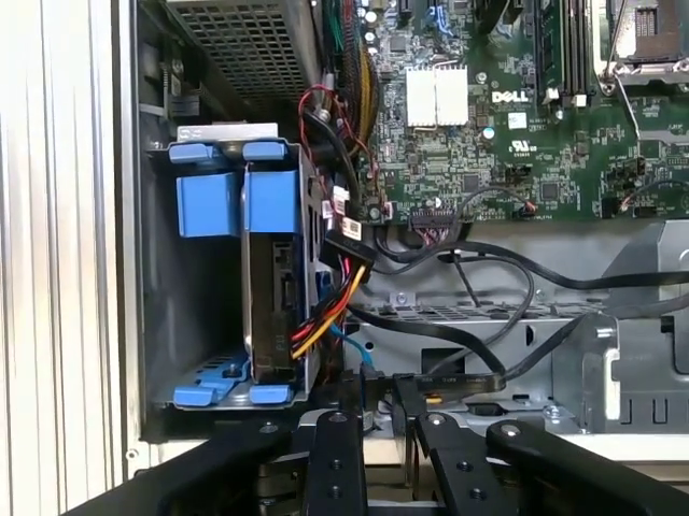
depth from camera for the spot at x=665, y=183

0.311 m

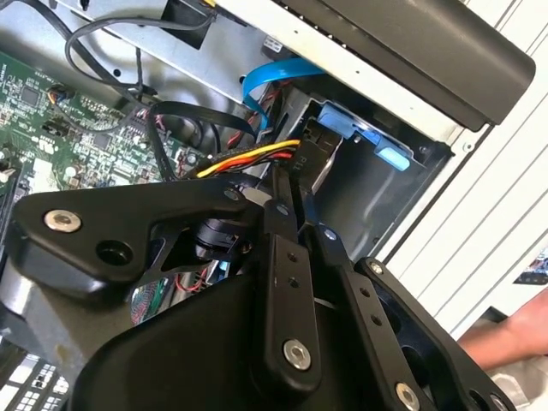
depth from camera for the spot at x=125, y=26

0.181 m

